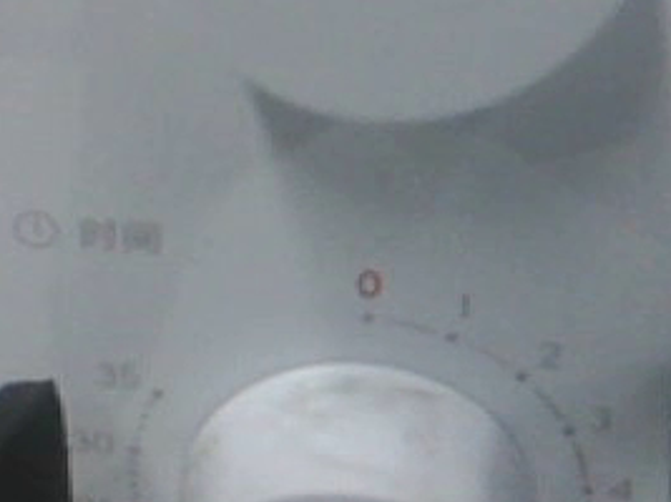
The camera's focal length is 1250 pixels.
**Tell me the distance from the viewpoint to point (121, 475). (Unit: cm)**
Close to 13.9 centimetres.

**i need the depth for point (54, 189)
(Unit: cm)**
It's roughly 11.9 centimetres from the lens.

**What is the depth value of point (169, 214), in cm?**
Around 11.9 centimetres.

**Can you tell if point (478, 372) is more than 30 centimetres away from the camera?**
Nope.

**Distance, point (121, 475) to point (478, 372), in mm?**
I'd say 41 millimetres.

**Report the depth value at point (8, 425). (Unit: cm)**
10.7 centimetres, roughly.

